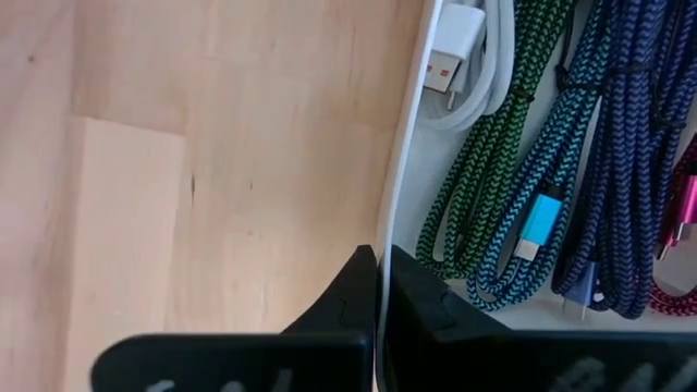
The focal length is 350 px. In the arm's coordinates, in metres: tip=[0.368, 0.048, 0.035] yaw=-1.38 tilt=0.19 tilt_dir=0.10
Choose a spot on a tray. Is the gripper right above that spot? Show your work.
Tray: at (434, 163)
Where the gripper would land: (368, 223)
Gap right in the picture ~ 0.024 m
Gap up in the picture ~ 0.027 m
Picture right, in the arm's axes = (cos(yaw), sin(yaw)) = (cos(-1.38), sin(-1.38)) = (0.190, -0.982)
Picture up, in the arm's axes = (-sin(yaw), cos(yaw)) = (0.982, 0.190)
Move = gap right * picture right + gap up * picture up = 0.024 * (0.190, -0.982) + 0.027 * (0.982, 0.190) = (0.031, -0.018) m
Target = tip + move = (0.368, 0.048) + (0.031, -0.018) = (0.399, 0.030) m
Length of the move = sqrt(0.031**2 + (-0.018)**2) = 0.036 m
Lined up (within 0.02 m)? 0.036 >= 0.02, so no
